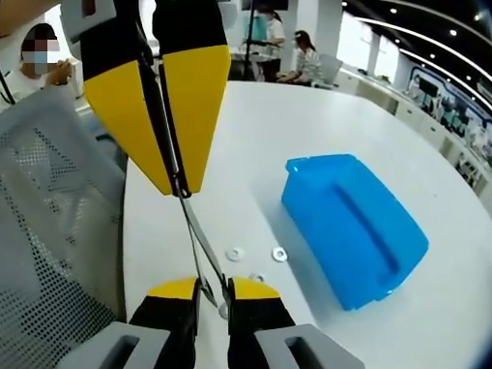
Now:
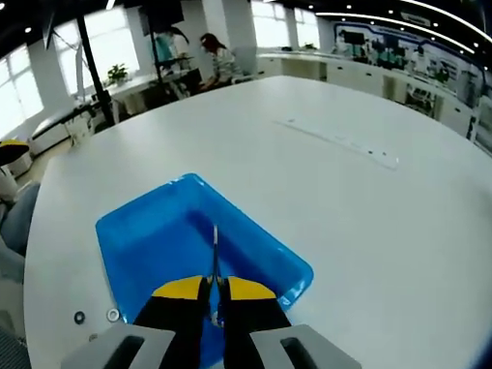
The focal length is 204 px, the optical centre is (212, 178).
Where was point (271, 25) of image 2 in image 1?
[355, 44]
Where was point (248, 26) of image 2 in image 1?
[336, 37]
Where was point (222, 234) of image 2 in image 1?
[363, 211]
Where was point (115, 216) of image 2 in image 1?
[302, 163]
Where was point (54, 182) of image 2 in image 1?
hidden
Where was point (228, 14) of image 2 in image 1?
[321, 18]
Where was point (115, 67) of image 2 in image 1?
hidden
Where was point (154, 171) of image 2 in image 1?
[288, 139]
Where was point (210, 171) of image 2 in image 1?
hidden
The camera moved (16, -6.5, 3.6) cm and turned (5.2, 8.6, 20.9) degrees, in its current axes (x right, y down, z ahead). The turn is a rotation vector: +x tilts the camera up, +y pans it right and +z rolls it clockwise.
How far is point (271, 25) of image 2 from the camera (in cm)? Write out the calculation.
In image 1: (355, 44)
Lens distortion: too large to triangulate
Estimated depth ≈ 430.8 cm
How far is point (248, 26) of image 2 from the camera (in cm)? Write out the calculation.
In image 1: (336, 37)
Lens distortion: too large to triangulate
Estimated depth ≈ 323.9 cm
